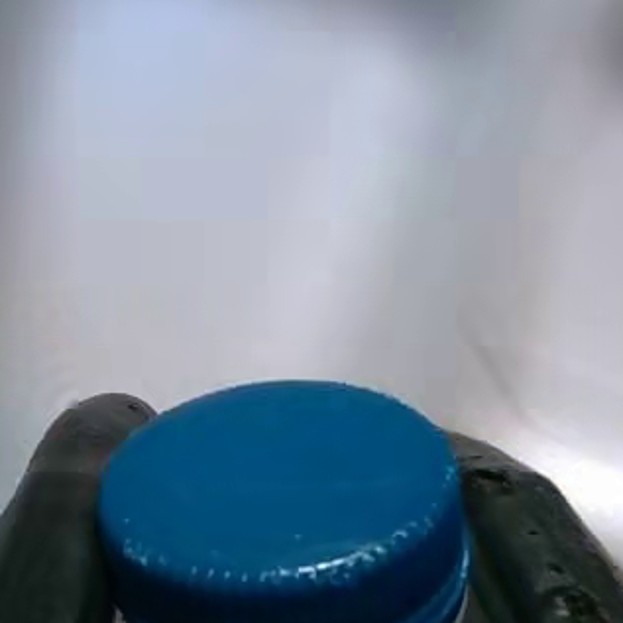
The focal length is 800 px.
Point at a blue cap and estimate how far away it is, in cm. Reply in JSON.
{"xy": [285, 533], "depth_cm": 6.2}
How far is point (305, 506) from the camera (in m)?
0.065
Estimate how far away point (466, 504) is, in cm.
7.1
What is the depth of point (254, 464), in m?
0.070
